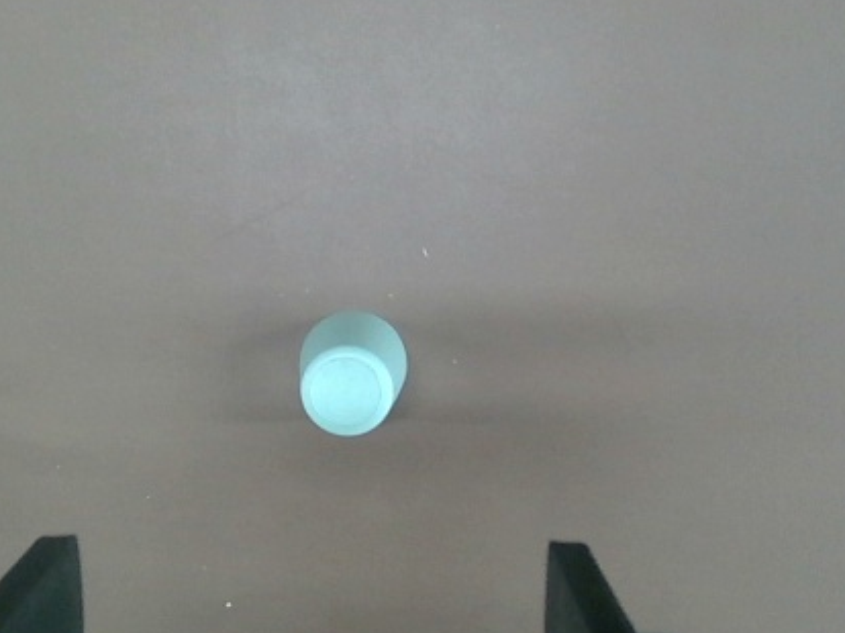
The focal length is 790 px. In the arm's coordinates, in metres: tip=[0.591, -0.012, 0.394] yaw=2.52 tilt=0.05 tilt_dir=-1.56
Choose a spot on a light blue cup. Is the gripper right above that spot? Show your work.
Light blue cup: pixel (354, 352)
Where the gripper would land: (371, 319)
Offset right in the image ≈ -0.009 m
Offset up in the image ≈ -0.011 m
Image right, in the arm's axes = (cos(yaw), sin(yaw)) = (cos(2.52), sin(2.52)) = (-0.813, 0.582)
Image up, in the arm's axes = (-sin(yaw), cos(yaw)) = (-0.582, -0.813)
Move = offset right × image right + offset up × image up = -0.009 × (-0.813, 0.582) + (-0.011) × (-0.582, -0.813) = (0.014, 0.004) m
Target = tip + move = (0.591, -0.012) + (0.014, 0.004) = (0.605, -0.008) m
Distance to move = √(0.014² + 0.004²) = 0.015 m
Lined up (within 0.02 m)? 0.015 < 0.02, so yes
